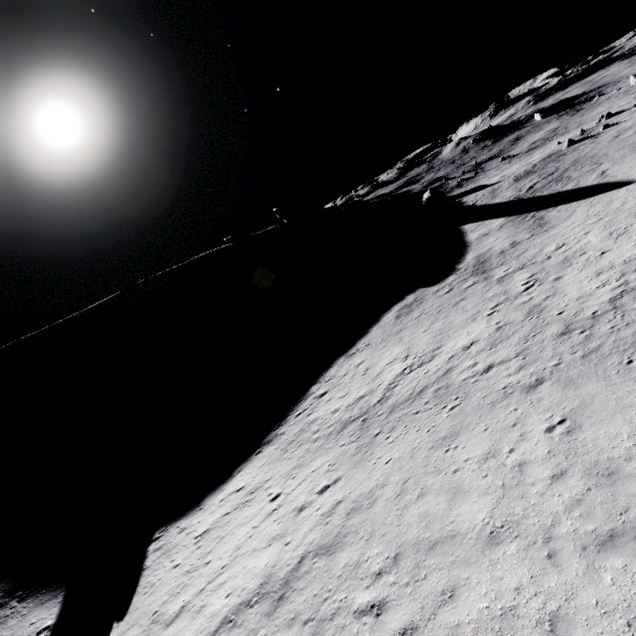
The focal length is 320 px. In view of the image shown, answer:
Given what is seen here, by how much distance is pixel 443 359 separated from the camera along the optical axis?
18641mm

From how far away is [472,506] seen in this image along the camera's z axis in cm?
973

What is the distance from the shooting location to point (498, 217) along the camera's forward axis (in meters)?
40.1

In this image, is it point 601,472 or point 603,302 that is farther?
point 603,302

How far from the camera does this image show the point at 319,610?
9.70 meters

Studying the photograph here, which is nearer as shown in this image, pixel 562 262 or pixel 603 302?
pixel 603 302

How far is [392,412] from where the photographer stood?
1692 cm

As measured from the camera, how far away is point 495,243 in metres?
33.6

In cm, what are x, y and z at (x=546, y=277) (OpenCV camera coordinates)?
(1506, -266, 2100)

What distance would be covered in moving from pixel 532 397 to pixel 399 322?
52.3ft

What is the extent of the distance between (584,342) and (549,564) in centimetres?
962

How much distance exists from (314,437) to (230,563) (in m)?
7.53

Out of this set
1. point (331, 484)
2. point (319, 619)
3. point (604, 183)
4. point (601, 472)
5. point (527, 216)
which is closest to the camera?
point (601, 472)

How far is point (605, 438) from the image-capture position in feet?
30.3

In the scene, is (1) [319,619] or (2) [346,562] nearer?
(1) [319,619]

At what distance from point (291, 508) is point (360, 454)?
13.4 feet

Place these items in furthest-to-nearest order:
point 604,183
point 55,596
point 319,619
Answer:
point 604,183, point 55,596, point 319,619

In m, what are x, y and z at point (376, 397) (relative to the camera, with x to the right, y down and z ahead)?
(3.55, 4.83, 19.44)

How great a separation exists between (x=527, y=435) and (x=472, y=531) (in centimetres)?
385

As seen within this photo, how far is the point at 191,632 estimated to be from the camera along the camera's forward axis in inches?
473

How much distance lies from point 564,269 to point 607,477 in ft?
54.7

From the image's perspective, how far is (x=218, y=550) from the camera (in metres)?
15.6

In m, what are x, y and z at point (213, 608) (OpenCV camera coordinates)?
(-4.10, 11.36, 12.43)
